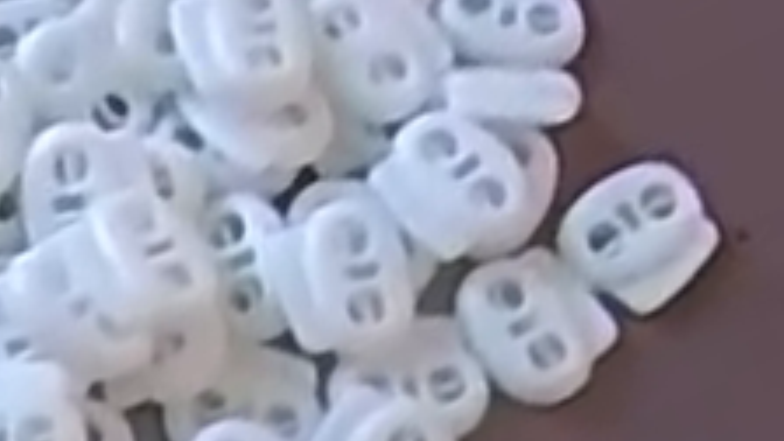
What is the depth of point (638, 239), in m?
0.314
